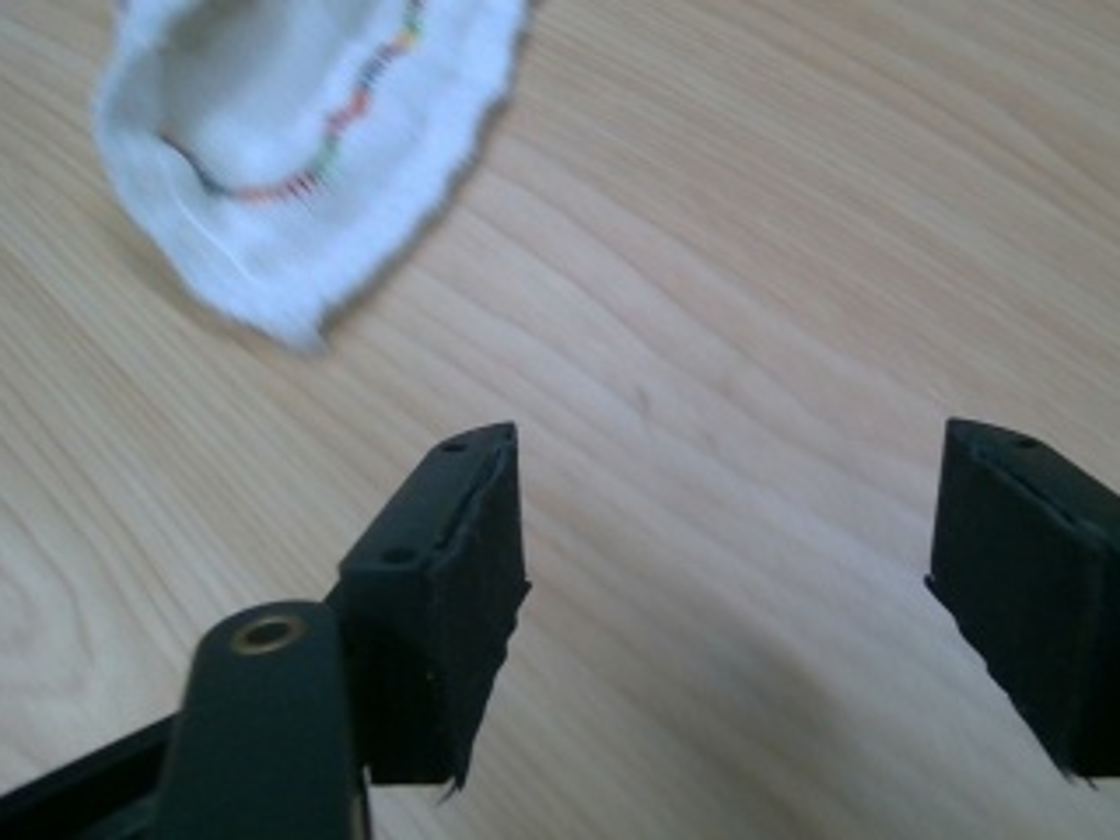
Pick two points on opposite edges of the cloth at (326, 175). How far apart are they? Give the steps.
Real size ~ 7.9 cm
Endpoints: (106, 175), (460, 175)
Size in the image = 460 - 106 = 354 px
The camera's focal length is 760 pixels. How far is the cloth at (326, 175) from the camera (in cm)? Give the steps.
Depth = focal length * real size / size in the image = 760 * 7.9 / 354 = 17.0 cm
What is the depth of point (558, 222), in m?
0.179
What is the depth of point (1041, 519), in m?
0.075
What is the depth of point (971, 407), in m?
0.159
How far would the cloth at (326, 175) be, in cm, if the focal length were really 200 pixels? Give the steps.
Depth = focal length * real size / size in the image = 200 * 7.9 / 354 = 4.5 cm
